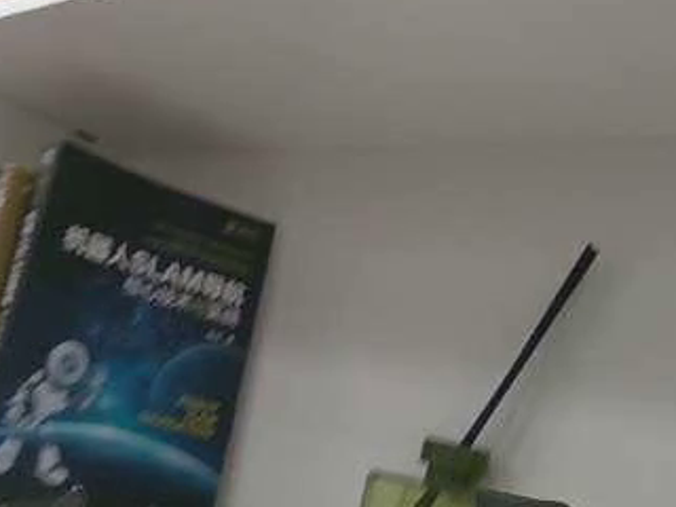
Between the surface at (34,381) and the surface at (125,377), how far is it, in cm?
Going straight from the surface at (125,377) to the surface at (34,381) covers 6.7 cm.
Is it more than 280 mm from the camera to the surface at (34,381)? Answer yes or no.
yes
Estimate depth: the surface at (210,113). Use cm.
The surface at (210,113) appears at a camera distance of 64.7 cm.
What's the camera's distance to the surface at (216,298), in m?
The surface at (216,298) lies at roughly 0.638 m from the camera.
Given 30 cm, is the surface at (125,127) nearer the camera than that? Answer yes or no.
no
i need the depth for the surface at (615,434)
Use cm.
Seen from the camera, the surface at (615,434) lies at a depth of 48.9 cm.
